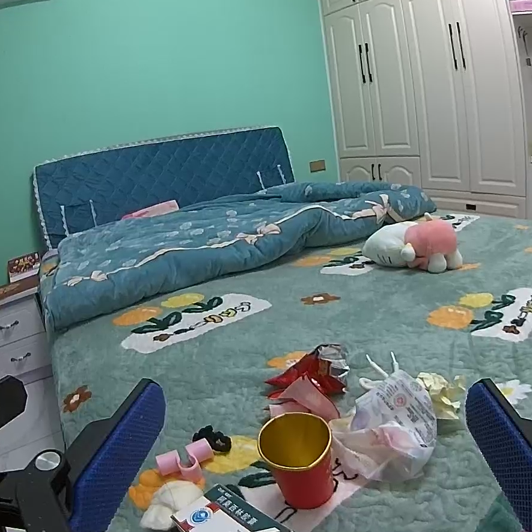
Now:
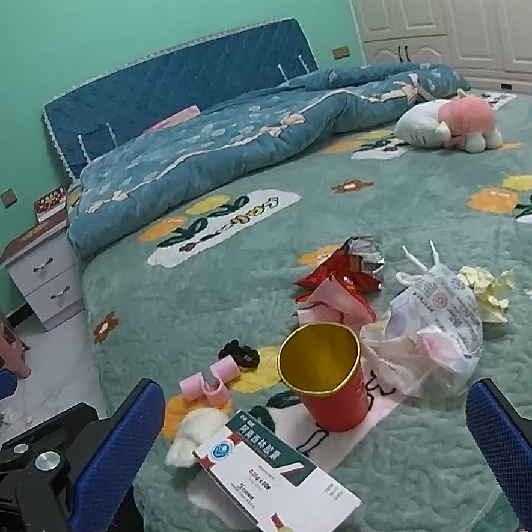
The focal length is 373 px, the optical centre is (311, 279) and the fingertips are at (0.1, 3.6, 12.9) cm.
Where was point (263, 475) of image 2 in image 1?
out of view
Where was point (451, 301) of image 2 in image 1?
[409, 401]
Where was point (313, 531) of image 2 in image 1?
out of view
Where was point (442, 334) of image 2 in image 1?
[401, 428]
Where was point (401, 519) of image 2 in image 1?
out of view
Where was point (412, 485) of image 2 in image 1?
out of view
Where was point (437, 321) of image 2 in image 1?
[396, 418]
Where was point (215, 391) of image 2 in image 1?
[190, 468]
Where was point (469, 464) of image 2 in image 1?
out of view
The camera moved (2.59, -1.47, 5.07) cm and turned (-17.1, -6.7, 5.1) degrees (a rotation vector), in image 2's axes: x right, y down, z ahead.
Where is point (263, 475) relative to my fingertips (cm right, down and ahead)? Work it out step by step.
Same point in image 1: out of view, so can't triangulate
Depth ≈ 24.2 cm
Right of the camera ≈ -3.5 cm
Down from the camera ≈ 14.2 cm
Offset = (right, down, depth) − fingertips = (-3.5, 14.2, 24.2) − (0.1, 3.6, 12.9) = (-3.6, 10.6, 11.3) cm
Between the fingers? no
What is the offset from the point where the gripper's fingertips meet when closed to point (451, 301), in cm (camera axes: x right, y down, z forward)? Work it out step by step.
Same point in image 1: (409, 401)
Lens distortion: too large to triangulate
Depth ≈ 32.5 cm
Right of the camera ≈ 12.8 cm
Down from the camera ≈ 2.0 cm
Offset = (right, down, depth) − fingertips = (12.8, 2.0, 32.5) − (0.1, 3.6, 12.9) = (12.7, -1.6, 19.6) cm
Between the fingers? no
